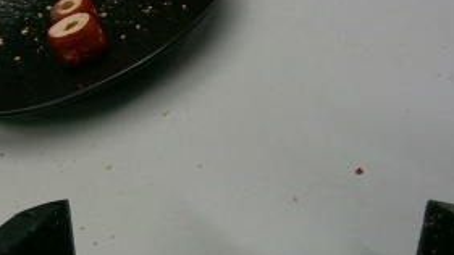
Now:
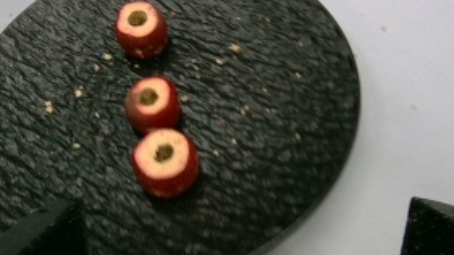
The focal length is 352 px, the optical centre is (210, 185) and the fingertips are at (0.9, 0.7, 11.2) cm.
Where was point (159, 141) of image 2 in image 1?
[69, 20]
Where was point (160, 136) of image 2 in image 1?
[70, 17]
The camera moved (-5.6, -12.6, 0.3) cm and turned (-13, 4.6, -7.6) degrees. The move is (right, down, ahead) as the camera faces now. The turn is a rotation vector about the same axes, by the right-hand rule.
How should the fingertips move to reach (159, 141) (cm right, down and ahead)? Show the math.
In image 1: (69, 20)
Lens distortion: small
Without the rotation = (69, 20) rotated by (13, -4.6, 7.6) degrees = (43, -125)
Disparity in y = -125 - 141 = -266 px
Pixels from centre = -125 - 185 = -310 px
Depth = (focal length · move down - pixels from centre · move ahead) / disparity = (352 · (-12.6) - (-310) · 0.3) / (-266) = (-4435.2 - (-93)) / (-266) = -4342.2 / (-266) = 16.3 cm
Right of the camera = (x - centre x) · depth / focal length = (159 - 210) · 16.3 / 352 = -2.4 cm
Down from the camera = (y - centre y) · depth / focal length = (141 - 185) · 16.3 / 352 = -2.0 cm
From the fingertips = (right, down, depth) - fingertips = (-2.4, -2.0, 16.3) - (0.9, 0.7, 11.2) = (-3.3, -2.7, 5.1) cm
Between the fingers? no
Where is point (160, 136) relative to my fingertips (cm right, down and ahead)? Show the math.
In image 1: (70, 17)
Lens distortion: small
Without the rotation = (70, 17) rotated by (13, -4.6, 7.6) degrees = (44, -129)
Disparity in y = -129 - 136 = -265 px
Pixels from centre = -129 - 185 = -314 px
Depth = (focal length · move down - pixels from centre · move ahead) / disparity = (352 · (-12.6) - (-314) · 0.3) / (-265) = (-4435.2 - (-94.2)) / (-265) = -4341 / (-265) = 16.4 cm
Right of the camera = (x - centre x) · depth / focal length = (160 - 210) · 16.4 / 352 = -2.3 cm
Down from the camera = (y - centre y) · depth / focal length = (136 - 185) · 16.4 / 352 = -2.3 cm
From the fingertips = (right, down, depth) - fingertips = (-2.3, -2.3, 16.4) - (0.9, 0.7, 11.2) = (-3.2, -3.0, 5.2) cm
Between the fingers? no
